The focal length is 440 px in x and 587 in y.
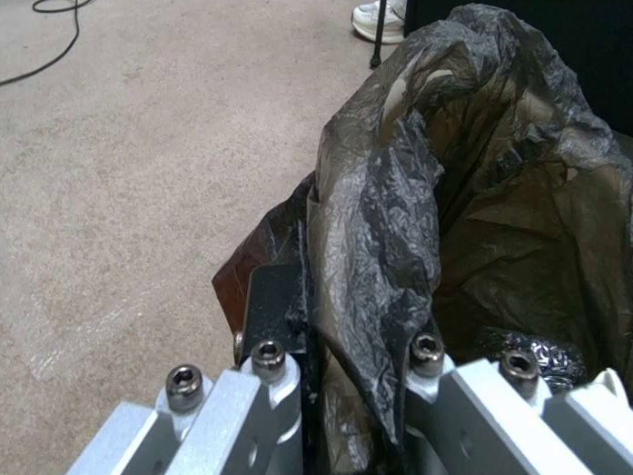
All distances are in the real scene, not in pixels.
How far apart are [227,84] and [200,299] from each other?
543 millimetres

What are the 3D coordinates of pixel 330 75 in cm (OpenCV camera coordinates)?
(3.4, -31.0, 113.0)

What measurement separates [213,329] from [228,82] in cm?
60.5

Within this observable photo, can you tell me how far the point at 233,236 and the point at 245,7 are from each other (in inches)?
33.95

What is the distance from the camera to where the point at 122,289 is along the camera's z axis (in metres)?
0.653

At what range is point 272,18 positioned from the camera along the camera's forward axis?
1349 mm

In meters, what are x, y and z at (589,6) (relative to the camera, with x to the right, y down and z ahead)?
(0.344, -0.218, 0.568)

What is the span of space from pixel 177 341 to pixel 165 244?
0.158 meters

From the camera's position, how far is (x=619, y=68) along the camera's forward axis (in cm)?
57.5

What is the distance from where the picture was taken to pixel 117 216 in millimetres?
752

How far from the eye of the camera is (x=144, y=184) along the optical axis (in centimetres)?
80.9

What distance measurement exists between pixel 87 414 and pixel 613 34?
741mm

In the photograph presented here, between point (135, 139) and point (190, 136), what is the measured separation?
4.40 inches

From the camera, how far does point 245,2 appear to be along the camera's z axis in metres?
1.427

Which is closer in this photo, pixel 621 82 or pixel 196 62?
pixel 621 82

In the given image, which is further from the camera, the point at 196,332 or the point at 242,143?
the point at 242,143

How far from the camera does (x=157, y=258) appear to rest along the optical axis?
0.696 metres

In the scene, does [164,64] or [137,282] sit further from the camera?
[164,64]

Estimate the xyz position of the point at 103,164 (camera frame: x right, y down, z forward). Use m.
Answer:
(-0.416, -0.106, 0.838)

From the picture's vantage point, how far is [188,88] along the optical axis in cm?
104.8

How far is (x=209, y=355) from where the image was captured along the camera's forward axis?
59.2 cm
